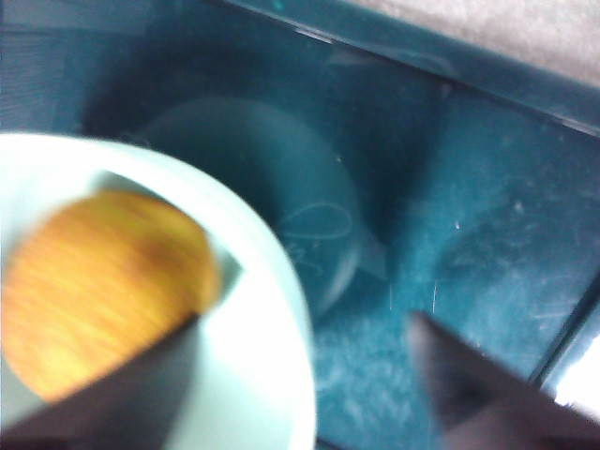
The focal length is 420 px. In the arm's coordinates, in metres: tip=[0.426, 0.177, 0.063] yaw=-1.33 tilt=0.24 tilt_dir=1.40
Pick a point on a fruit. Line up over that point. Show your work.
Fruit: at (98, 286)
Going straight down, the gripper lands at: (310, 325)
Offset right in the picture ≈ -0.049 m
Offset up in the picture ≈ 0.017 m
Picture right, in the arm's axes = (cos(yaw), sin(yaw)) = (cos(-1.33), sin(-1.33)) = (0.238, -0.971)
Picture up, in the arm's axes = (-sin(yaw), cos(yaw)) = (0.971, 0.238)
Move = offset right * picture right + offset up * picture up = -0.049 * (0.238, -0.971) + 0.017 * (0.971, 0.238) = (0.005, 0.052) m
Goal = tip + move = (0.426, 0.177) + (0.005, 0.052) = (0.431, 0.229) m
Distance to move = sqrt(0.005^2 + 0.052^2) = 0.052 m
Already lined up (within 0.02 m)? 0.052 >= 0.02, so no
